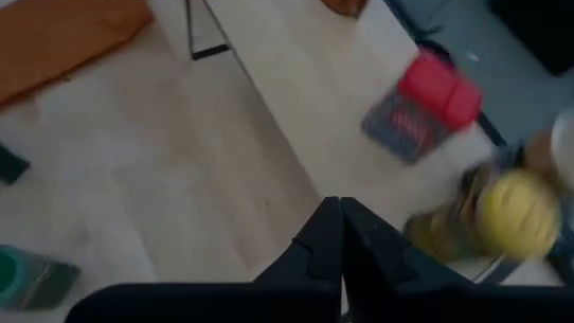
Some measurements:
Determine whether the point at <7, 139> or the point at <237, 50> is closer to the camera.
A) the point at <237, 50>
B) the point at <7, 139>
A) the point at <237, 50>
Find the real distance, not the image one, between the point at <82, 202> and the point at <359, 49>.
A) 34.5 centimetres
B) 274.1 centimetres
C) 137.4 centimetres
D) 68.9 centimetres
A) 34.5 centimetres
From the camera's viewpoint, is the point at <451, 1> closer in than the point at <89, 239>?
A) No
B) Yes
A) No
